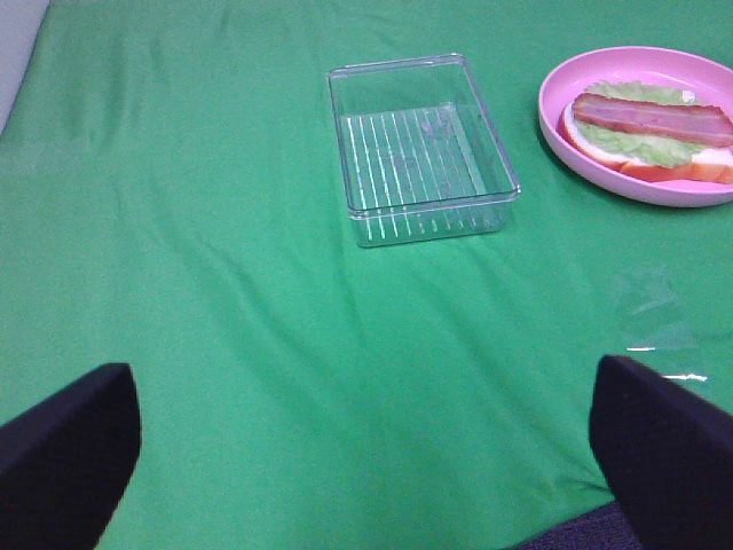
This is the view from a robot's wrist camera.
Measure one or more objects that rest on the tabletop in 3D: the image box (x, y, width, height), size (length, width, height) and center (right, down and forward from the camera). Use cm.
1. clear plastic container: [328, 54, 192, 192]; [19.2, 13.1, 4.7]; [4.2, -11.4, 49.4] cm

